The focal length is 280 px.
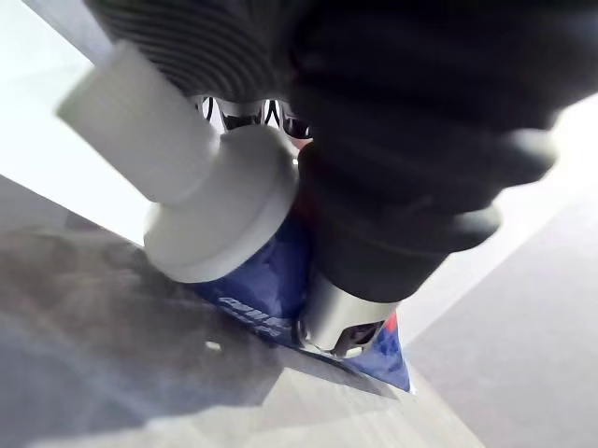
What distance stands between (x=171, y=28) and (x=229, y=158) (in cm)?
3.0

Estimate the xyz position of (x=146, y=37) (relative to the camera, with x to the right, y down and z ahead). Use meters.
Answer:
(-0.038, -0.045, 0.067)

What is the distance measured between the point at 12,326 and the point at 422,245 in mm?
107

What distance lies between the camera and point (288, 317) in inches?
3.85

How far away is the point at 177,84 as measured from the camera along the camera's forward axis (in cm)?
8.0

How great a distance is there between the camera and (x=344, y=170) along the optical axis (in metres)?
0.065

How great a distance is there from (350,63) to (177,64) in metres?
0.048

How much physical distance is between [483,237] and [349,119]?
42mm

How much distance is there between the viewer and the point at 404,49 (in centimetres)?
4.6

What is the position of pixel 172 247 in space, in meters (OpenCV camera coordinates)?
(-0.037, 0.004, 0.078)

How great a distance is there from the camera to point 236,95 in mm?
82

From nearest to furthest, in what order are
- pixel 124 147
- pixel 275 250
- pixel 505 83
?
pixel 505 83
pixel 124 147
pixel 275 250

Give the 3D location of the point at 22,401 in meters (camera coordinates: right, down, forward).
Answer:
(-0.064, 0.038, 0.062)

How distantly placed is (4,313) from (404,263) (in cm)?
10.9

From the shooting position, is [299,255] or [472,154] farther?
[299,255]

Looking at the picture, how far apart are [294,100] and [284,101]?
1.3 cm

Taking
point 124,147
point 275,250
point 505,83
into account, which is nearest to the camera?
point 505,83

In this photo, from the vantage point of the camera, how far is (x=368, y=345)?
4.07 inches

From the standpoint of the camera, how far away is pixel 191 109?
6.9 cm

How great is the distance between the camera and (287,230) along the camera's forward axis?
8.5 centimetres

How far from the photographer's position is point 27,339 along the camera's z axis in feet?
0.237

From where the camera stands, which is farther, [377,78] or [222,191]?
[222,191]

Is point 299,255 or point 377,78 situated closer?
point 377,78
